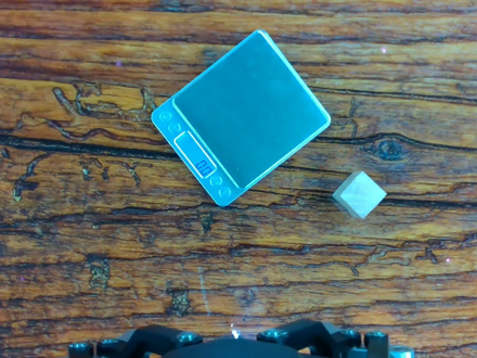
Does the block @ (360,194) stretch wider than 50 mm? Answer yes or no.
no
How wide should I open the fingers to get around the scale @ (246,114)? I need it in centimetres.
12.5 cm
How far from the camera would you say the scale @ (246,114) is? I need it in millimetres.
428 mm
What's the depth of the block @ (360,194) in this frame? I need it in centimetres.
41.4 cm
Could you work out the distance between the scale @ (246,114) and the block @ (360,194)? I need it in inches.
4.7 in
